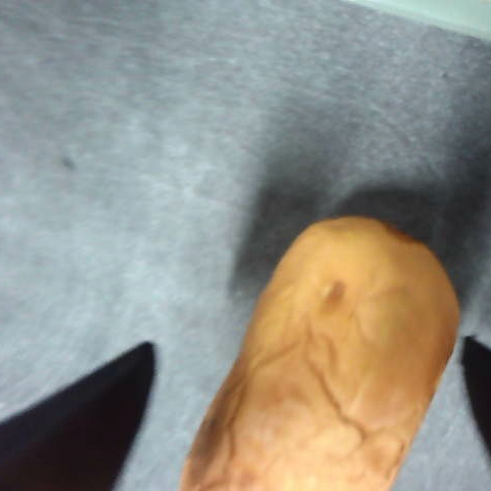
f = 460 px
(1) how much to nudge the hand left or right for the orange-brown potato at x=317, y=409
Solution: Right: 1 millimeter
